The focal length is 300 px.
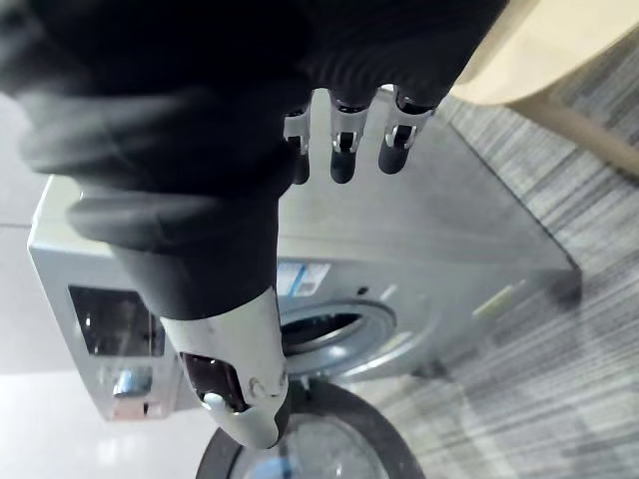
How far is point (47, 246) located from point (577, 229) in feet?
2.604

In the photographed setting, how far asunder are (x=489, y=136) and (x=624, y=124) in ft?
0.827

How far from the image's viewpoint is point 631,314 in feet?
1.602

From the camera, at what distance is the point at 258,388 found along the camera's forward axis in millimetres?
79

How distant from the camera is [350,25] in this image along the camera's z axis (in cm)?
4.5

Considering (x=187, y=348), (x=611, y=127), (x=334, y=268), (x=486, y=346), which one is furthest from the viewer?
(x=486, y=346)

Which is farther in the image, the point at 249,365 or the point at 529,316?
the point at 529,316

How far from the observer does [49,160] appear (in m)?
0.045

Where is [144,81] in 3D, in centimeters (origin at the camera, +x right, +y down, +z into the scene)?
(-2.1, -2.1, 3.7)

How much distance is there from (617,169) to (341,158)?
61.1 cm

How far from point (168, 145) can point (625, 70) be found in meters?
0.754

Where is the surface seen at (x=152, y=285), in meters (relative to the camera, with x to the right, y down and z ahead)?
(-0.033, 0.007, 0.063)

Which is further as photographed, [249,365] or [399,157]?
[399,157]

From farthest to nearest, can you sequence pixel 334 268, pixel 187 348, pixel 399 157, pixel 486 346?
pixel 486 346, pixel 334 268, pixel 399 157, pixel 187 348

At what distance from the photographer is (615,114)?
49.7cm

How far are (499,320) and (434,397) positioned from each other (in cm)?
33.0

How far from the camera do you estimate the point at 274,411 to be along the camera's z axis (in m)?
0.087

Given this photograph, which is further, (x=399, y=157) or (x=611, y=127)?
(x=611, y=127)

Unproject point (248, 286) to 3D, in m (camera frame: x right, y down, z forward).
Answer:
(-0.014, 0.008, 0.067)

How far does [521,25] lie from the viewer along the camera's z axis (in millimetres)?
226

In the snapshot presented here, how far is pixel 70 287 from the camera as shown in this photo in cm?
30.2

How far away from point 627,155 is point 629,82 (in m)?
0.128

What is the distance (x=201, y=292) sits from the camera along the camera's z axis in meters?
0.064
